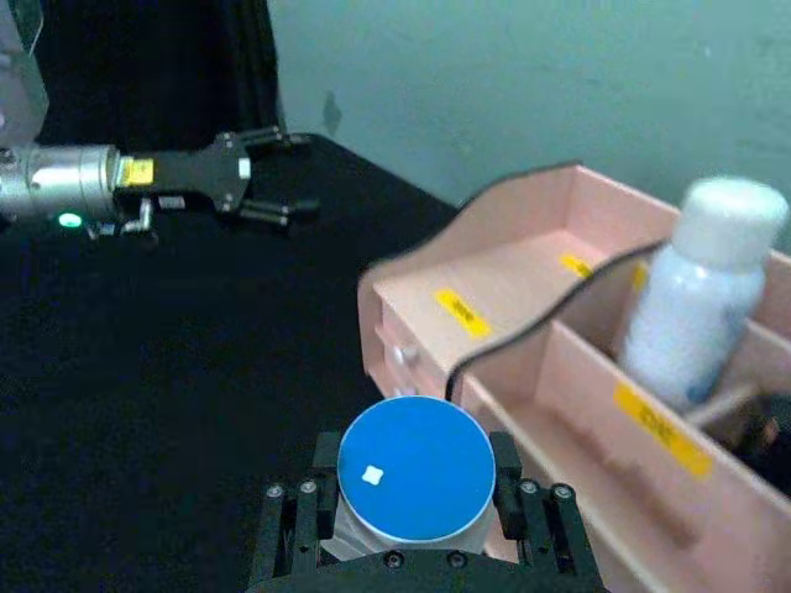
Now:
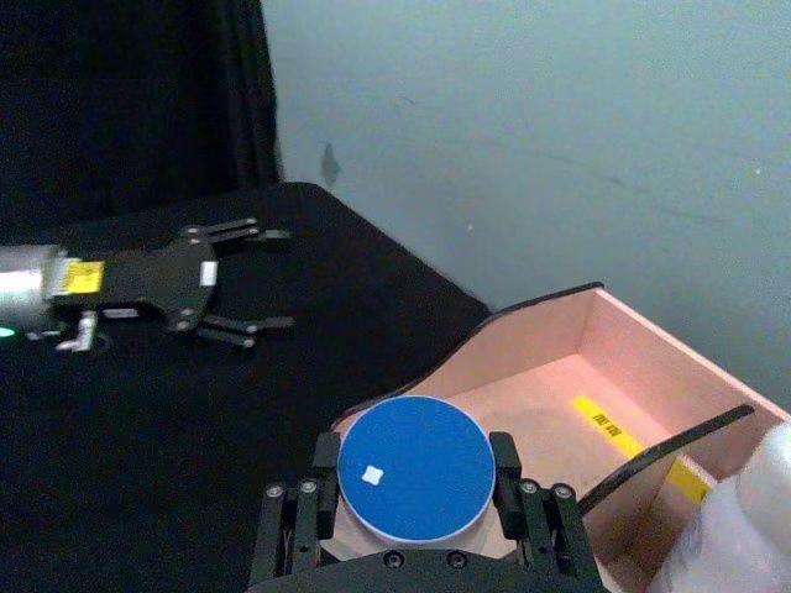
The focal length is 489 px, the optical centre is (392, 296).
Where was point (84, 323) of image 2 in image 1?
[144, 208]
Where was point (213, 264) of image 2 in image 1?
[248, 161]
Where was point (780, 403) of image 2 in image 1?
hidden
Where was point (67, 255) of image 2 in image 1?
[122, 154]
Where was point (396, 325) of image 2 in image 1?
[402, 238]
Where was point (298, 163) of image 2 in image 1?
[300, 118]
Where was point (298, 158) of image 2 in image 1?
[299, 114]
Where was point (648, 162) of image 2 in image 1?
[617, 60]
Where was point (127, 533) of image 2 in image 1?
[187, 389]
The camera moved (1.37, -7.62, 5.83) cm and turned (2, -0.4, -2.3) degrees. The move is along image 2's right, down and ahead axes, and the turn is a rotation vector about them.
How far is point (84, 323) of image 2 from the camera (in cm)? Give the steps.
In image 1: (144, 208)
Lens distortion: small
With the camera's turn undone = (144, 208) rotated by (-2, 0.4, 2.3) degrees = (153, 216)
Parallax in y = 216 - 323 = -107 px
Pixels from centre = 216 - 296 = -80 px
Depth = (focal length * move down - pixels from centre * move ahead) / parallax = (489 * (-7.62) - (-80) * 5.83) / (-107) = (-3726.18 - (-466.4)) / (-107) = -3259.78 / (-107) = 30.5 cm
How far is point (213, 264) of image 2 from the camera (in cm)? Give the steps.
In image 1: (248, 161)
Lens distortion: small
With the camera's turn undone = (248, 161) rotated by (-2, 0.4, 2.3) degrees = (258, 174)
Parallax in y = 174 - 264 = -90 px
Pixels from centre = 174 - 296 = -122 px
Depth = (focal length * move down - pixels from centre * move ahead) / parallax = (489 * (-7.62) - (-122) * 5.83) / (-90) = (-3726.18 - (-711.26)) / (-90) = -3014.92 / (-90) = 33.5 cm
